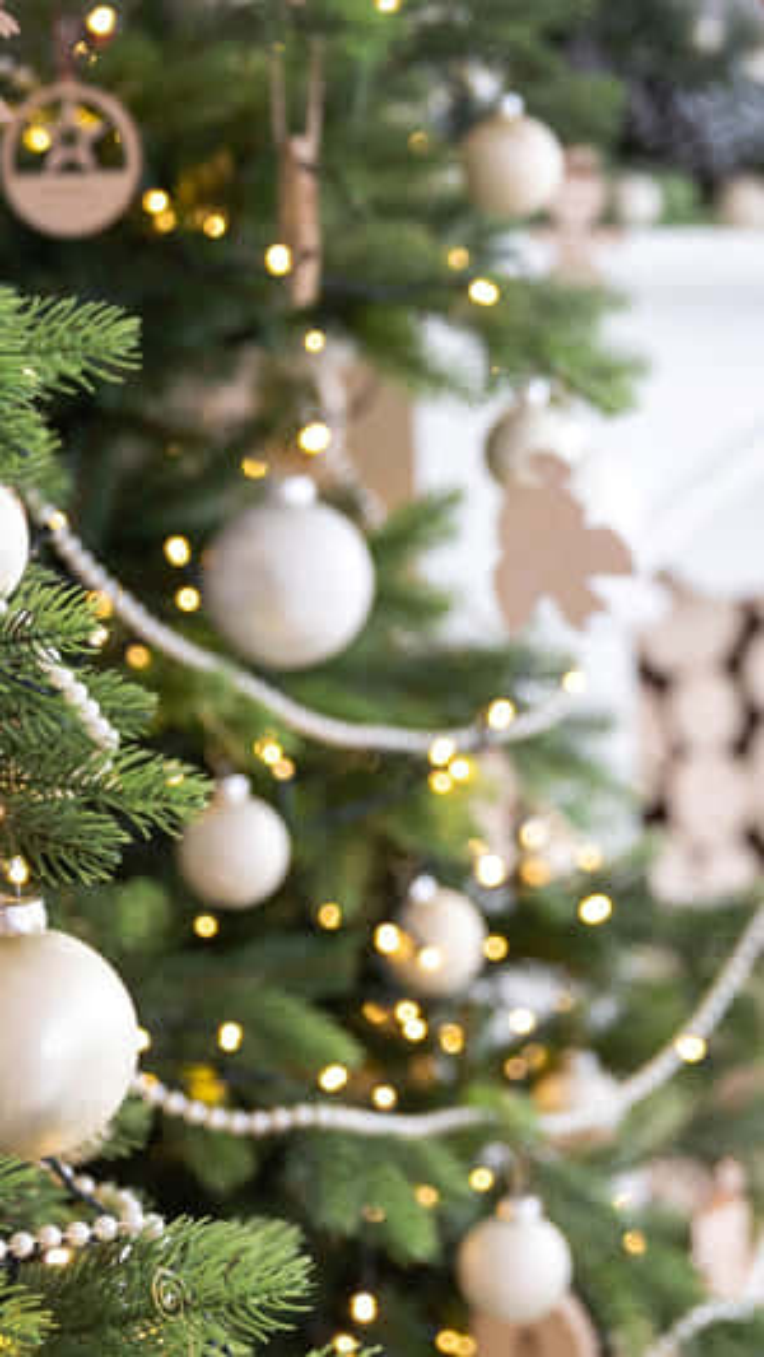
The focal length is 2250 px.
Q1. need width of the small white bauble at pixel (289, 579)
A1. Approximately 79 millimeters.

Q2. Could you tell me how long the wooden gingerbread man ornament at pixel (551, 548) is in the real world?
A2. About 75 millimeters.

